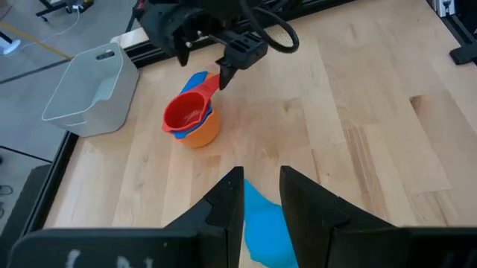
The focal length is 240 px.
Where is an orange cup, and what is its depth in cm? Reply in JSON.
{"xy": [201, 137], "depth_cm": 37.7}
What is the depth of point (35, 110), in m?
2.42
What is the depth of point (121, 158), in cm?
45.7
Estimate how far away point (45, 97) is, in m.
2.48
